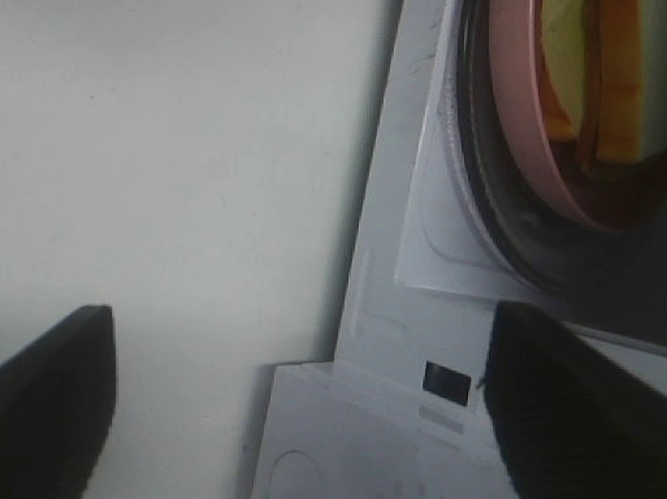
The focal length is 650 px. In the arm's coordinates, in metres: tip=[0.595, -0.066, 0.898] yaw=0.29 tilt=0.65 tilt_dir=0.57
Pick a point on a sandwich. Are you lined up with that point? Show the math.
Sandwich: pixel (615, 24)
Spot straight below the gripper: (43, 197)
Error right in the image ≈ 0.247 m
Error up in the image ≈ 0.069 m
Image right, in the arm's axes = (cos(yaw), sin(yaw)) = (cos(0.29), sin(0.29)) = (0.958, 0.286)
Image up, in the arm's axes = (-sin(yaw), cos(yaw)) = (-0.286, 0.958)
Move = error right · image right + error up · image up = 0.247 · (0.958, 0.286) + 0.069 · (-0.286, 0.958) = (0.217, 0.137) m
Goal = tip + move = (0.595, -0.066) + (0.217, 0.137) = (0.812, 0.071) m
Length of the move = √(0.217² + 0.137²) = 0.257 m
Lined up (within 0.02 m)? 0.257 ≥ 0.02, so no
